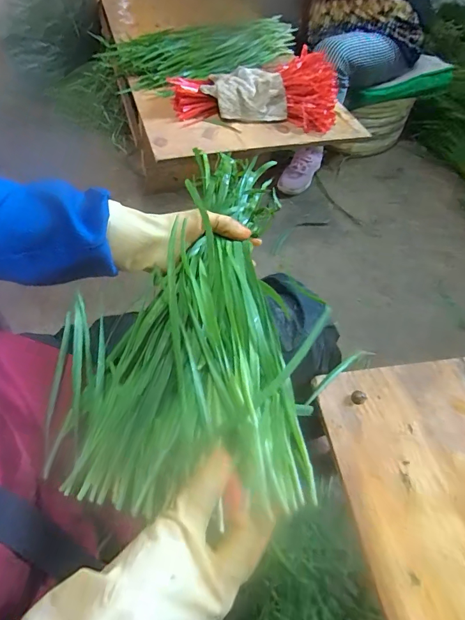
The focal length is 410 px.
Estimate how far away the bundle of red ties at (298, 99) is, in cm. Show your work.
Endpoints: (168, 78), (337, 93)
Physical size: about 34.9 cm
Size in the image = sqrt((337 - 168)^2 + (93 - 78)^2) = 170 px
Depth = focal length * physical size / size in the image = 410 * 34.9 / 170 = 84.2 cm
